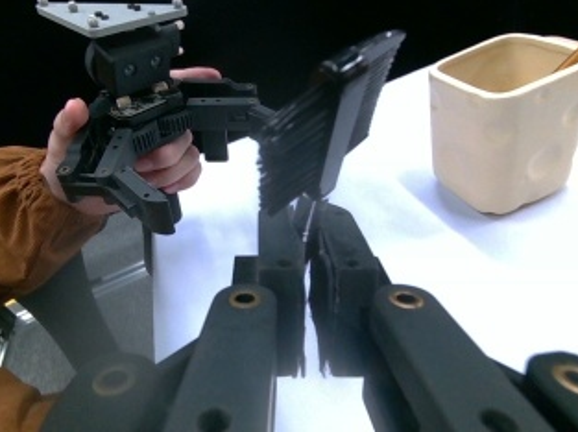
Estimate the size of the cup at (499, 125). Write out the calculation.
Actual size: about 13.8 cm
Opposite edges: (480, 211), (520, 33)
Apparent size = sqrt((520 - 480)^2 + (211 - 33)^2) = 182 px
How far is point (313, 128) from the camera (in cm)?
7.6
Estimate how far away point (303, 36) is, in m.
0.780
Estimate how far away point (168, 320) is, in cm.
33.7
